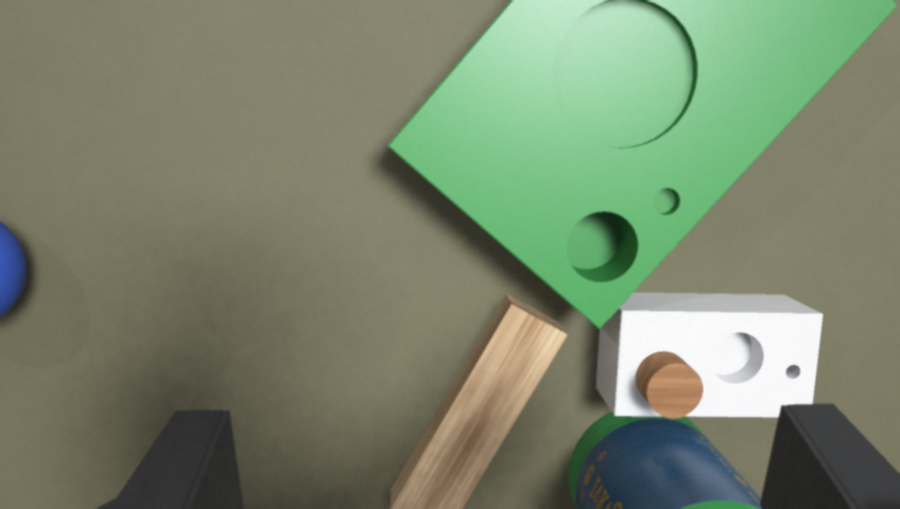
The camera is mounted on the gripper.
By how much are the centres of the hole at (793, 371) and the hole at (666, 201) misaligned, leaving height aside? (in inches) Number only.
3.1
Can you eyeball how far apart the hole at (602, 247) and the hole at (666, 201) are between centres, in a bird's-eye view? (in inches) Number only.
1.0
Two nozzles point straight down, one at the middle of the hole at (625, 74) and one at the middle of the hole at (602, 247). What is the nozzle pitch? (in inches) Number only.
2.2
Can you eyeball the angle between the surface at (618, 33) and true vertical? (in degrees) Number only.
90
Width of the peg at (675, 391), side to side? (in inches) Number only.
0.8
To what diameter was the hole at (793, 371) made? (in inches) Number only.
0.2
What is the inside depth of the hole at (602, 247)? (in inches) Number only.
0.9
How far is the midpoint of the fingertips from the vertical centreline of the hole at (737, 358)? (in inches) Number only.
4.1
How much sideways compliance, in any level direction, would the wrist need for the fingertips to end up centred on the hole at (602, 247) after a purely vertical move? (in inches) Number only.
1.9
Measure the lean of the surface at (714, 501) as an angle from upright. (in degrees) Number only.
1
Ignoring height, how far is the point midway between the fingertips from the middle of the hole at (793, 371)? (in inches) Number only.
4.9
